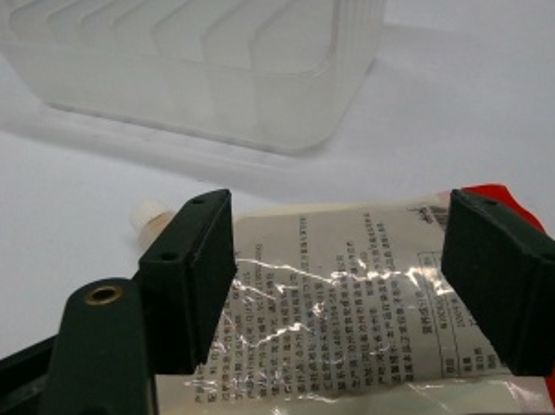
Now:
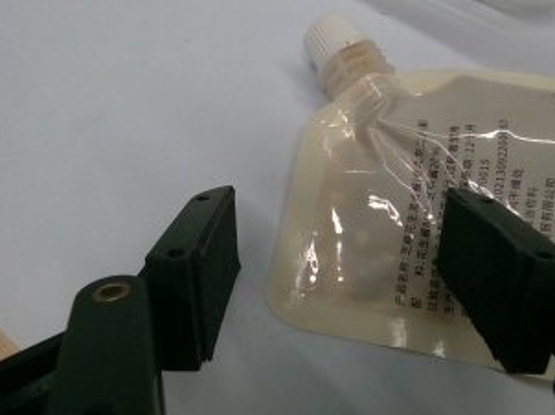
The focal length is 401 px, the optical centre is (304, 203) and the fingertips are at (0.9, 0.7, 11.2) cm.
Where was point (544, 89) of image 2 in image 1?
[301, 211]
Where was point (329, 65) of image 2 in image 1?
[144, 235]
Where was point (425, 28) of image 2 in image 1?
[230, 184]
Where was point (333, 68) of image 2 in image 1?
[146, 237]
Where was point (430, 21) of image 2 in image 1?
[235, 177]
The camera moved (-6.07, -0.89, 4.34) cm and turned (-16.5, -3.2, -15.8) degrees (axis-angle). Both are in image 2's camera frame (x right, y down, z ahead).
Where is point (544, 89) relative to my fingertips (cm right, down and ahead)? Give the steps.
Match in image 1: (301, 211)
Lens distortion: small
With the camera's turn undone = (301, 211) rotated by (16.5, 3.2, 15.8) degrees = (338, 96)
Shift in x = 338 - 544 = -206 px
Pixels from centre = 338 - 304 = 34 px
Depth = (focal length × move right - pixels from centre × move ahead) / shift = (401 × (-6.07) - 34 × 4.34) / (-206) = (-2434.07 - 147.56) / (-206) = -2581.63 / (-206) = 12.5 cm
Right of the camera = (x - centre x) × depth / focal length = (544 - 304) × 12.5 / 401 = 7.5 cm
Down from the camera = (y - centre y) × depth / focal length = (89 - 203) × 12.5 / 401 = -3.6 cm
Offset = (right, down, depth) - fingertips = (7.5, -3.6, 12.5) - (0.9, 0.7, 11.2) = (6.6, -4.3, 1.3) cm
Would closing now pinch that exact spot? no
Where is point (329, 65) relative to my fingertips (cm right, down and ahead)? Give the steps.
Match in image 1: (144, 235)
Lens distortion: small
With the camera's turn undone = (144, 235) rotated by (16.5, 3.2, 15.8) degrees = (178, 77)
Shift in x = 178 - 329 = -151 px
Pixels from centre = 178 - 304 = -126 px
Depth = (focal length × move right - pixels from centre × move ahead) / shift = (401 × (-6.07) - (-126) × 4.34) / (-151) = (-2434.07 - (-546.84)) / (-151) = -1887.23 / (-151) = 12.5 cm
Right of the camera = (x - centre x) × depth / focal length = (329 - 304) × 12.5 / 401 = 0.8 cm
Down from the camera = (y - centre y) × depth / focal length = (65 - 203) × 12.5 / 401 = -4.3 cm
Offset = (right, down, depth) - fingertips = (0.8, -4.3, 12.5) - (0.9, 0.7, 11.2) = (-0.1, -5.0, 1.3) cm
Would closing now pinch that exact spot? no
